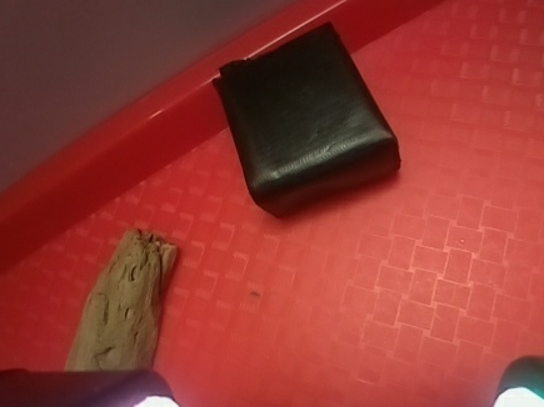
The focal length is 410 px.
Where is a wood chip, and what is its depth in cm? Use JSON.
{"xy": [123, 305], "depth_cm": 12.6}
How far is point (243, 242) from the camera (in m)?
0.131
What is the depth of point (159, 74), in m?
0.137
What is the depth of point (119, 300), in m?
0.127
